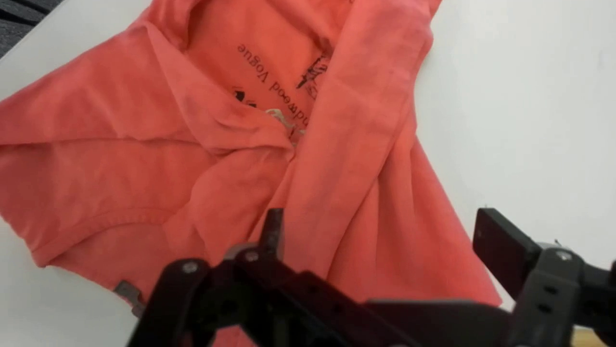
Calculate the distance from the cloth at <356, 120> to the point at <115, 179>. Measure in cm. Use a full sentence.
The actual distance between the cloth at <356, 120> and the point at <115, 179> is close to 19.6 cm.
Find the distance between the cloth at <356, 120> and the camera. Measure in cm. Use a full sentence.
The camera is separated from the cloth at <356, 120> by 26.0 cm.
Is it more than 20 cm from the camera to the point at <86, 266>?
yep
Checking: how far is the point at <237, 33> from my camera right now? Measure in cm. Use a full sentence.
From the lens, the point at <237, 33> is about 25.7 cm away.
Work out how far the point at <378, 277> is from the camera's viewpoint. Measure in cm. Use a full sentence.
From the lens, the point at <378, 277> is about 29.2 cm away.
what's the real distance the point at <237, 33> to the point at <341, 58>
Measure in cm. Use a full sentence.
A string stretched from the point at <237, 33> to the point at <341, 58> would measure 7.8 cm.
